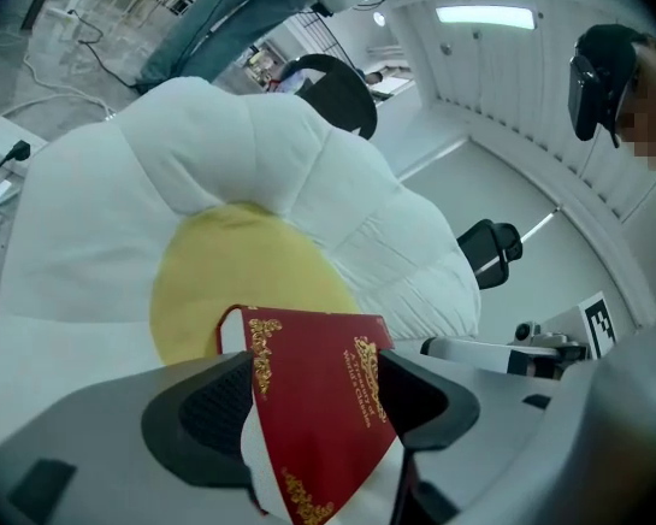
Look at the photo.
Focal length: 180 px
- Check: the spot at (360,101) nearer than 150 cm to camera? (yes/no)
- yes
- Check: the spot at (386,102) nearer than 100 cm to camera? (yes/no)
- no
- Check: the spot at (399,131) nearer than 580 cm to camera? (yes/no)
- yes
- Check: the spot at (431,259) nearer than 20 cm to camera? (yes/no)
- no
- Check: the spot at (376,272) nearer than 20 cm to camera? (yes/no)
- no
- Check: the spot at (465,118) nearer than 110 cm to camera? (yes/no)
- no
